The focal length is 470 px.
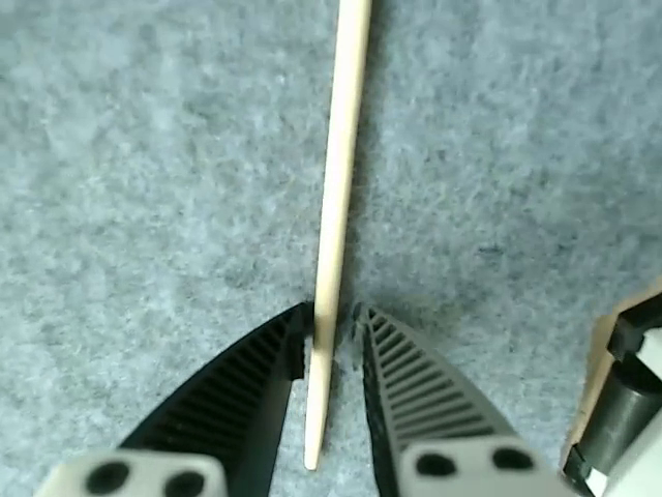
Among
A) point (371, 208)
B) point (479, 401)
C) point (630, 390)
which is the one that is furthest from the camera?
point (630, 390)

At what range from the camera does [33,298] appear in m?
0.11

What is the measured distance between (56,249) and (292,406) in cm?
7.3

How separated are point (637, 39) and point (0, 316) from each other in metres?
0.15

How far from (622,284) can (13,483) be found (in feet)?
0.59

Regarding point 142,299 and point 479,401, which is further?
point 142,299

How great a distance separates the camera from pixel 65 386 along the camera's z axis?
0.12 meters

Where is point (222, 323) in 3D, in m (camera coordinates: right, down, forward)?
(-0.027, 0.019, 0.118)

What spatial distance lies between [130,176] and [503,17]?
8.2 cm

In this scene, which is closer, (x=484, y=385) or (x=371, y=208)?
(x=371, y=208)

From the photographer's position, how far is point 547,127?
0.10 meters

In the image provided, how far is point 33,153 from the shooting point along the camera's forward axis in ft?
0.31

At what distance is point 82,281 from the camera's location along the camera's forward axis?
0.11 m

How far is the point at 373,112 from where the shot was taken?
98 mm

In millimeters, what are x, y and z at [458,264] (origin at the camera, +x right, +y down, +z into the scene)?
(32, 4, 118)

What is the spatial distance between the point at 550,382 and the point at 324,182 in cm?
9.5

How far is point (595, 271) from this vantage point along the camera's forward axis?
0.410 ft

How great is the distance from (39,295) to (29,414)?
0.04 m

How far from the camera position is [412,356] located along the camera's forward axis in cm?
10.2

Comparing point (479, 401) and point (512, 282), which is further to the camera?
point (512, 282)

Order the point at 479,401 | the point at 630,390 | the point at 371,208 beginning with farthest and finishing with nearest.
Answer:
the point at 630,390 → the point at 371,208 → the point at 479,401

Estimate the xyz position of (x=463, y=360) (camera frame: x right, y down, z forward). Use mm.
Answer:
(38, 32, 134)

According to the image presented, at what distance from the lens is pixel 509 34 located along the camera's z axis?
95mm
